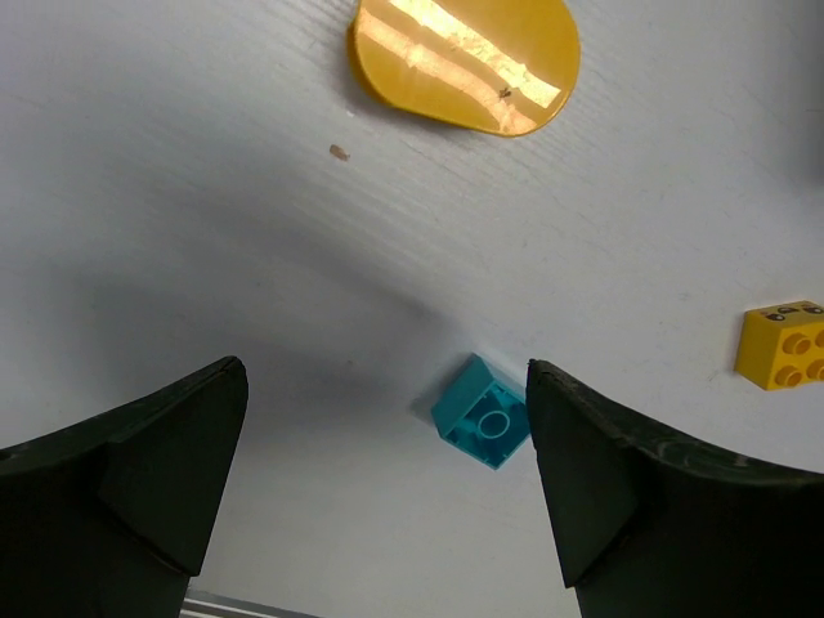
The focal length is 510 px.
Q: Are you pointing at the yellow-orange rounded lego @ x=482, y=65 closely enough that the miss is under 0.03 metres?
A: No.
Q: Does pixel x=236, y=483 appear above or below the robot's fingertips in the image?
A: Below.
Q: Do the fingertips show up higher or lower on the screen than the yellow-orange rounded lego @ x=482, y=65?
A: Lower.
